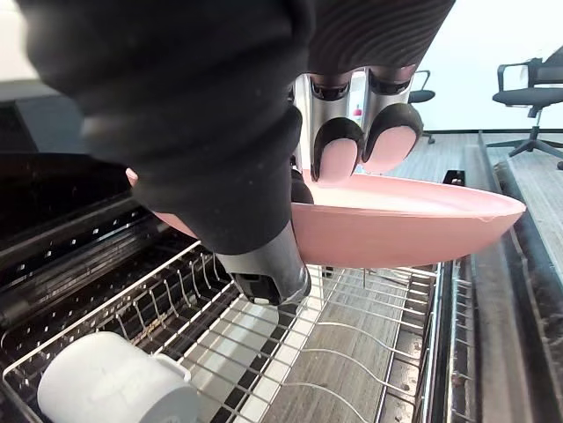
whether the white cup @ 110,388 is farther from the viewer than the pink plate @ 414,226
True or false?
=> true
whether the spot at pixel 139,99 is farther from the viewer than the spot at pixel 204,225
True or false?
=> false
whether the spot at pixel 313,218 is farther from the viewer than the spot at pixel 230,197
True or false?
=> true
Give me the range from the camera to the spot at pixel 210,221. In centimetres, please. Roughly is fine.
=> 7
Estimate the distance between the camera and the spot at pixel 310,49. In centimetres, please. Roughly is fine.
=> 8
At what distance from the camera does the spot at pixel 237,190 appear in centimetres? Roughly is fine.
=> 6
